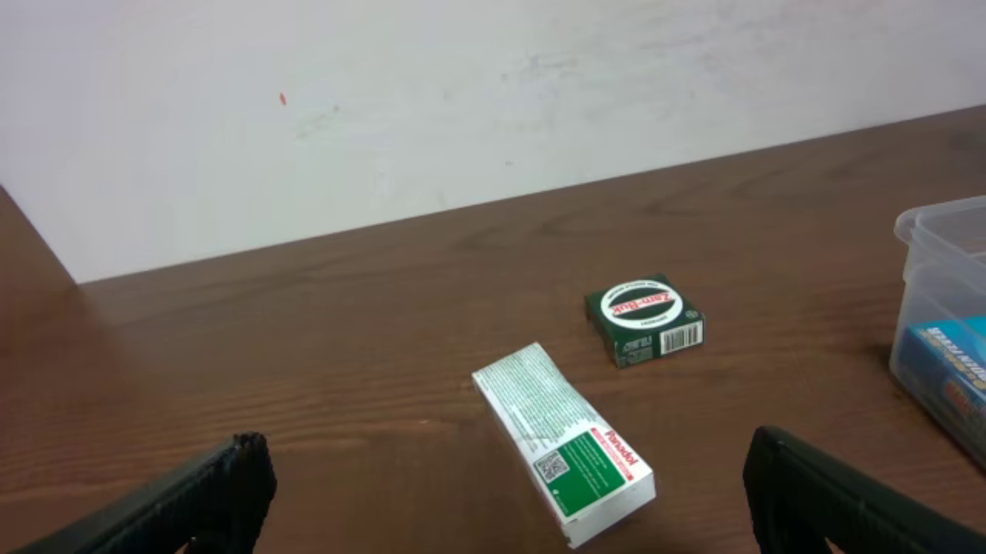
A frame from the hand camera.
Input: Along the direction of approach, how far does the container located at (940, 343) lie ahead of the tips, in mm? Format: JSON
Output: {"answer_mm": 137}
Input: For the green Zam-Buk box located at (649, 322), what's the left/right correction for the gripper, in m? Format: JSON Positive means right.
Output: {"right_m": 0.102}
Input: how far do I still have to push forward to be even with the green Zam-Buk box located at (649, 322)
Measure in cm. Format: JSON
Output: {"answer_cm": 21.6}
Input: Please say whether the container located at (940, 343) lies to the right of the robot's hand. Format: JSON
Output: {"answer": true}
